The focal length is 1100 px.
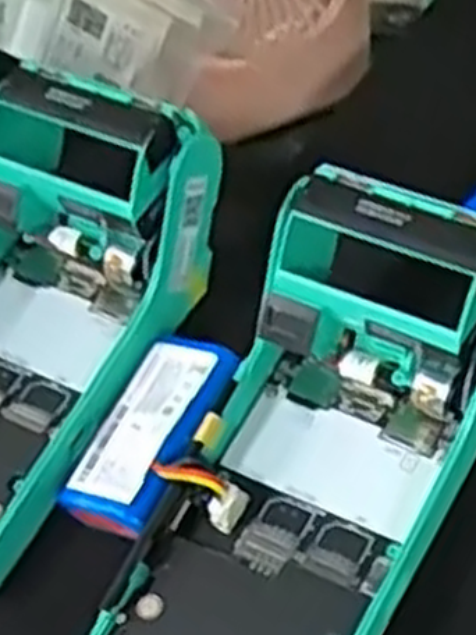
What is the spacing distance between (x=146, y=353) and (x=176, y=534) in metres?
0.066

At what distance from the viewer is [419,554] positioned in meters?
0.313

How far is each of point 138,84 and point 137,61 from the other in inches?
0.43

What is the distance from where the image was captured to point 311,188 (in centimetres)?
32.5

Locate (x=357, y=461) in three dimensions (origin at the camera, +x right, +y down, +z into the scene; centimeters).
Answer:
(3.7, 4.4, 33.5)

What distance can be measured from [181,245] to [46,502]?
9.4 centimetres

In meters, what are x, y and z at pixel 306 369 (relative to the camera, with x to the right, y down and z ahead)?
(0.022, 0.017, 0.358)

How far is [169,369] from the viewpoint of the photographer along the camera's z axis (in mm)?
358

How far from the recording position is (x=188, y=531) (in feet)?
1.076

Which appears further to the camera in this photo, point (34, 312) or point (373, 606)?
point (34, 312)

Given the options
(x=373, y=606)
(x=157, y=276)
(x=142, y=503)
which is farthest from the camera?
(x=157, y=276)

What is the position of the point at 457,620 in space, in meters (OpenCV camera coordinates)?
(0.064, 0.088, 0.309)

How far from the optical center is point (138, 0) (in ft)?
1.620

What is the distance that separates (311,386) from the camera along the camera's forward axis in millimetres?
356

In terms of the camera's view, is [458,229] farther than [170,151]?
No

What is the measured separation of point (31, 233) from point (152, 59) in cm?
15.4

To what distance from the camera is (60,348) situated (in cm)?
38.0

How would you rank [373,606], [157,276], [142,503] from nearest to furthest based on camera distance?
1. [373,606]
2. [142,503]
3. [157,276]

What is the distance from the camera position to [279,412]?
0.352 m

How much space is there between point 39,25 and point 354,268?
0.729 ft

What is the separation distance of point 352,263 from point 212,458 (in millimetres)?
82

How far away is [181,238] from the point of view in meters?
0.366

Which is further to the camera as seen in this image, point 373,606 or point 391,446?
point 391,446
